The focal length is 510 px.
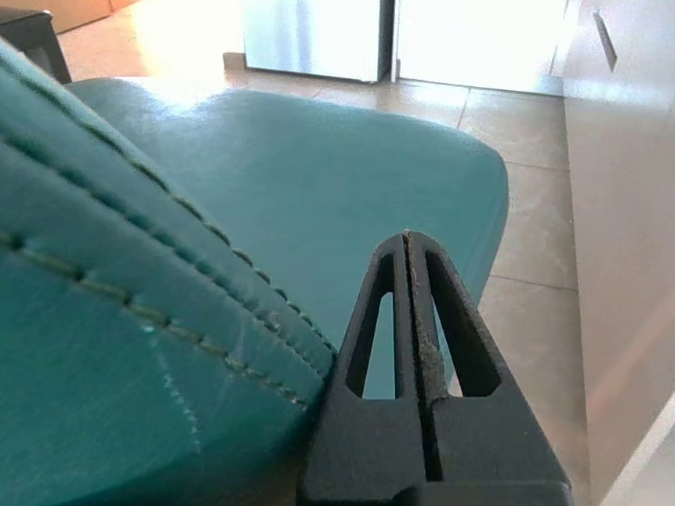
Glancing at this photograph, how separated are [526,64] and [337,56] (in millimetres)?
795

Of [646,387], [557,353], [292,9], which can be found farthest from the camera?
[292,9]

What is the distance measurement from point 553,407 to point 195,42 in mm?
2493

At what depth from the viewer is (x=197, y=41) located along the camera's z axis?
2.647m

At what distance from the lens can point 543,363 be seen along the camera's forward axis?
0.975 meters

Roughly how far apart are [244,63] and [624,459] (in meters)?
2.283

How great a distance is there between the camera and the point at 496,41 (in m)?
2.020

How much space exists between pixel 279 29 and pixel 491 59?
0.926 meters

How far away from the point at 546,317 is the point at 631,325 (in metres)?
0.405

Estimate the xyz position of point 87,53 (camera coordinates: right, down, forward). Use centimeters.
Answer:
(-119.0, -95.0, 246.4)

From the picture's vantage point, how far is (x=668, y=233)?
2.014 ft

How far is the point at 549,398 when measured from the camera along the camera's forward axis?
2.987ft

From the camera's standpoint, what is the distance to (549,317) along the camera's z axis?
1074mm

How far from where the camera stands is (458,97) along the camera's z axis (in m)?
2.107

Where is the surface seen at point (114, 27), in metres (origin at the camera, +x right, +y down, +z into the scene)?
(-1.219, -1.241, 2.833)

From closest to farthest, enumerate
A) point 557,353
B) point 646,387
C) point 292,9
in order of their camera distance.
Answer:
1. point 646,387
2. point 557,353
3. point 292,9

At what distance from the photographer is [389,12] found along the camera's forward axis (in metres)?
2.078

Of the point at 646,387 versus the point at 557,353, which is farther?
the point at 557,353

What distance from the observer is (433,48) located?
213.0 cm

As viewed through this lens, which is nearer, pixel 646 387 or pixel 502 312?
pixel 646 387

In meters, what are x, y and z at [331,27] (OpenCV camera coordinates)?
(-0.024, -0.953, 2.148)

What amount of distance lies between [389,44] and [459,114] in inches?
19.01
